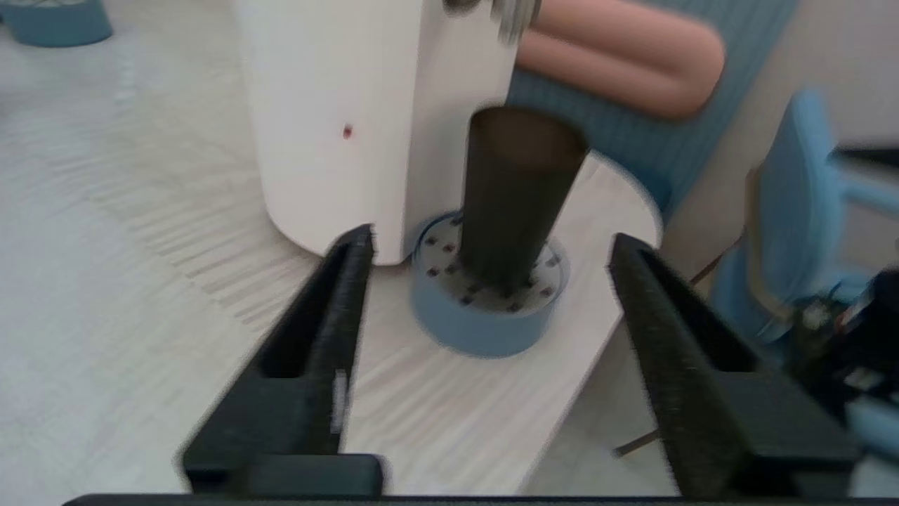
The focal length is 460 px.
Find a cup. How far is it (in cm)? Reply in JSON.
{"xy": [517, 195], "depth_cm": 27.8}
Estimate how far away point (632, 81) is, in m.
1.096
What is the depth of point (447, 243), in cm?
36.6
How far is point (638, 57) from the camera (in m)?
1.054
